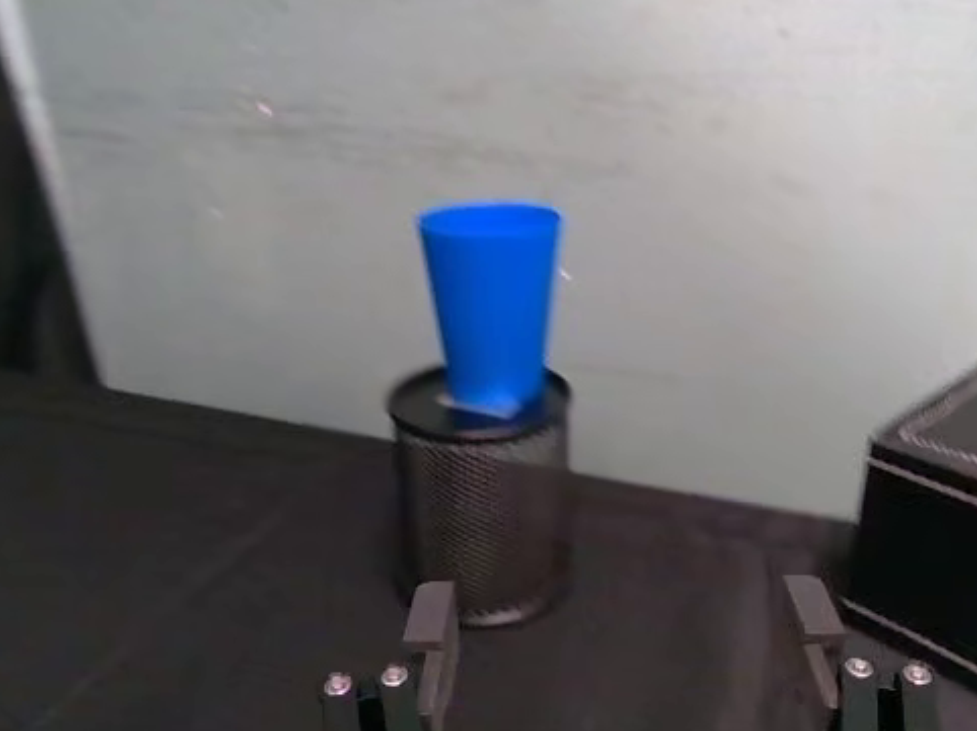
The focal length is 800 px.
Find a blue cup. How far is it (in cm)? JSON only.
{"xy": [491, 252], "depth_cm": 31.9}
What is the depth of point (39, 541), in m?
0.422
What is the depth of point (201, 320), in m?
0.927
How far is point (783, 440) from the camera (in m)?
0.710
